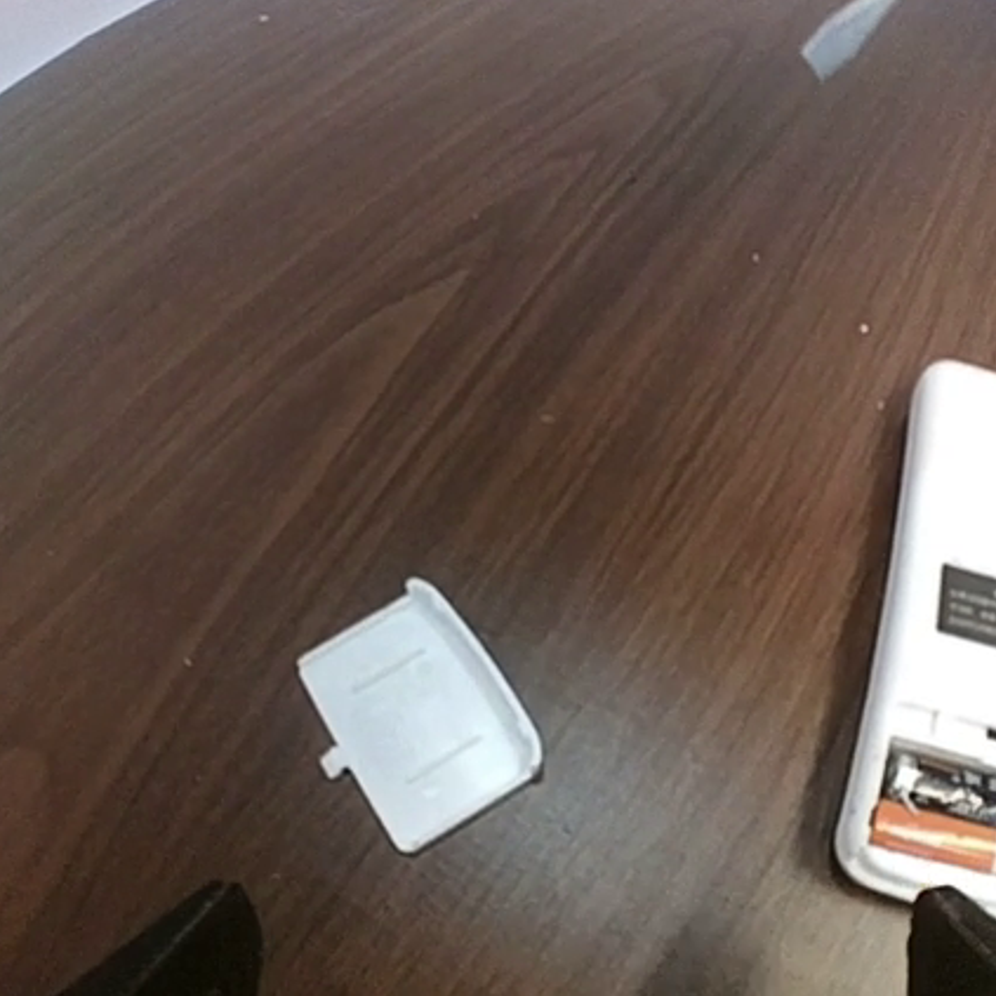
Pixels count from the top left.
> From the tips of the fingers, how far forward along the approach axis is the black label at <985, 611>, in inches? Use a full sentence.
In the gripper's forward direction, the gap from the tips to the black label at <985, 611> measures 2.6 inches.
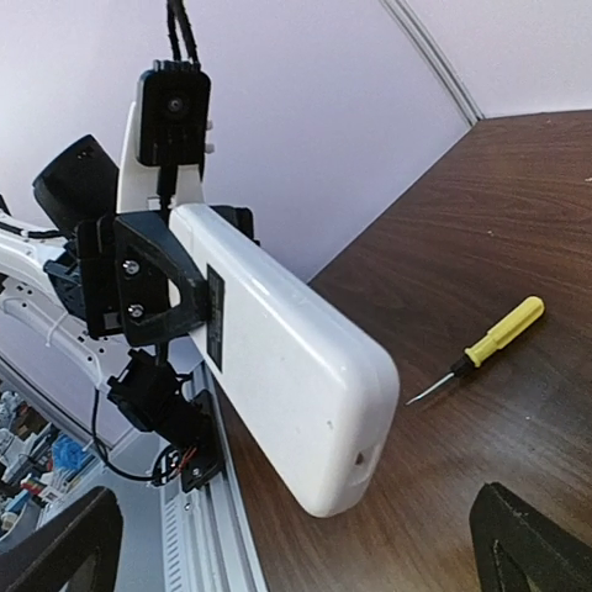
> From the tips of the fingers, how far forward along the approach axis is the yellow-handled screwdriver at <529, 311>, in inches? Use a full sentence.
In the gripper's forward direction, the gap from the tips to the yellow-handled screwdriver at <529, 311> measures 8.7 inches.
